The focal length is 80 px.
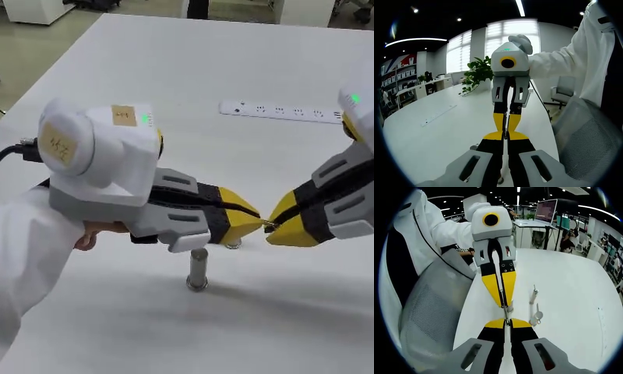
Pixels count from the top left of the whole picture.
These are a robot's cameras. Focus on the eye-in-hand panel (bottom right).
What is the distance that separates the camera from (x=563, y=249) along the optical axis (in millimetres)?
1677

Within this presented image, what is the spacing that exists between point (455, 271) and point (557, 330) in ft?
1.368

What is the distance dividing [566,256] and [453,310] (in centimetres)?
73.0

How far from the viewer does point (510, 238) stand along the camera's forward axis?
145 mm

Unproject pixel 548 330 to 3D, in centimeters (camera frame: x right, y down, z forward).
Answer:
(12.8, 13.8, 18.0)

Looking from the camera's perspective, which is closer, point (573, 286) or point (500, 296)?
point (500, 296)

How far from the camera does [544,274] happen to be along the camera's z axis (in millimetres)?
336

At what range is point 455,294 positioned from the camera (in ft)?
0.923

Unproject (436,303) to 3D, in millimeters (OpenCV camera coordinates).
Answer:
(-227, 71, 202)

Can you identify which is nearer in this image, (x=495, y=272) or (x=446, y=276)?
(x=495, y=272)

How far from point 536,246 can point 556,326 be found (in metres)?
2.266

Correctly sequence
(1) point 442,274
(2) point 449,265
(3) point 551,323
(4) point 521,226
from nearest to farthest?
(3) point 551,323 < (1) point 442,274 < (2) point 449,265 < (4) point 521,226

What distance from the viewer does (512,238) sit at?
0.145 metres

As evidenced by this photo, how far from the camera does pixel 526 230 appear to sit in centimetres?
126.1

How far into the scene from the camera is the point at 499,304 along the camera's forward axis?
0.106 metres

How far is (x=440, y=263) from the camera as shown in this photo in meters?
0.233

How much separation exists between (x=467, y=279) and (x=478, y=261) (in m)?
0.242
